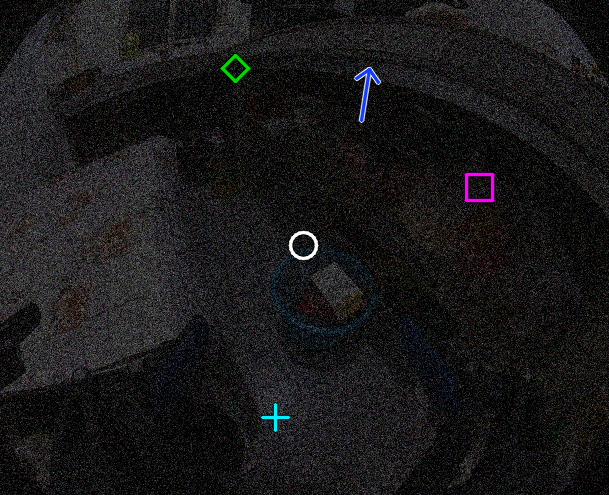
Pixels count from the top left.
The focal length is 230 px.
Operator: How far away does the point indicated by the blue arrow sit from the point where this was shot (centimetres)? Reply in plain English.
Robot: 31.1 cm.
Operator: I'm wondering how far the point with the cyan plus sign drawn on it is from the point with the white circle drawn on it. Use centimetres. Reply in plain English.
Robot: About 64.9 cm.
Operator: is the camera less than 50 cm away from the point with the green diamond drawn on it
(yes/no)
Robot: No.
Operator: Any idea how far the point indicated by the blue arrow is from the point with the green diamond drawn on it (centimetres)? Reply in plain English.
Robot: Around 83.8 cm, point to point.
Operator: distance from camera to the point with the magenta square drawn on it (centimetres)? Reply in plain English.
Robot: Roughly 32.1 cm from the viewpoint.
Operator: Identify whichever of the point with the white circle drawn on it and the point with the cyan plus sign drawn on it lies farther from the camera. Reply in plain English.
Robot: The point with the white circle drawn on it lies farther out.
